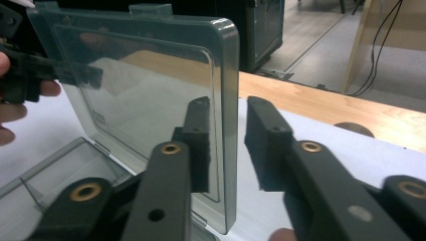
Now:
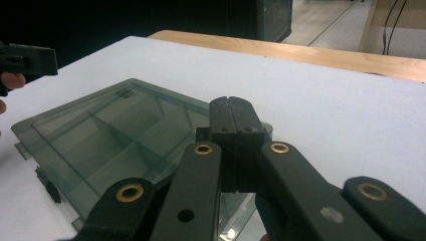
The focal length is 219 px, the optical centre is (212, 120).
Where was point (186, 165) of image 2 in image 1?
on the gripper
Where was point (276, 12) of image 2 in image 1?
[267, 24]
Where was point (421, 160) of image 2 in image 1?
out of view
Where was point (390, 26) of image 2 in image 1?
[378, 44]
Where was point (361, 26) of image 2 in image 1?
[351, 40]
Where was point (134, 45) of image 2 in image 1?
hidden
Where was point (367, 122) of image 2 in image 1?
hidden
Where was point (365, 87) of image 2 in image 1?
[342, 150]
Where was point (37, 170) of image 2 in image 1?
out of view
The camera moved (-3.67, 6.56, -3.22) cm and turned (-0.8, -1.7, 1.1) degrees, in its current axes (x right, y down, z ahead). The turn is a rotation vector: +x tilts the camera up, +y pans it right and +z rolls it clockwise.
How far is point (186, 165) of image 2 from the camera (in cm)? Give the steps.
Match in image 1: it moves with the camera, so can't triangulate
Depth ≈ 6.7 cm
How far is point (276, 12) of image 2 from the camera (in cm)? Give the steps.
Match in image 1: (267, 24)
Lens distortion: small
Without the rotation = (267, 24) rotated by (0.8, 1.7, -1.1) degrees = (272, 18)
Disparity in y = 18 − 12 = 6 px, too small to triangulate
Depth ≈ 167.0 cm
